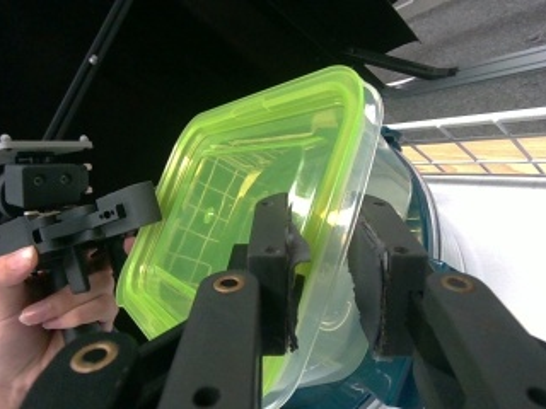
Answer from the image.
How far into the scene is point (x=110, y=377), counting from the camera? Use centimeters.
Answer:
Depth: 5.0 centimeters.
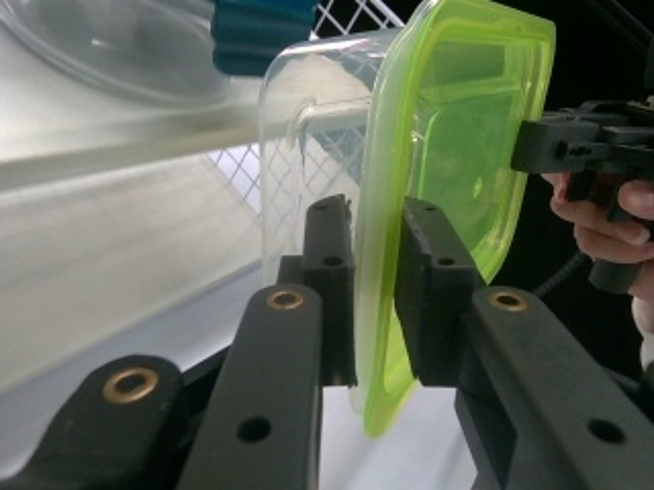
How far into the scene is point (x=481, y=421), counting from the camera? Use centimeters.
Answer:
Depth: 7.6 centimeters.
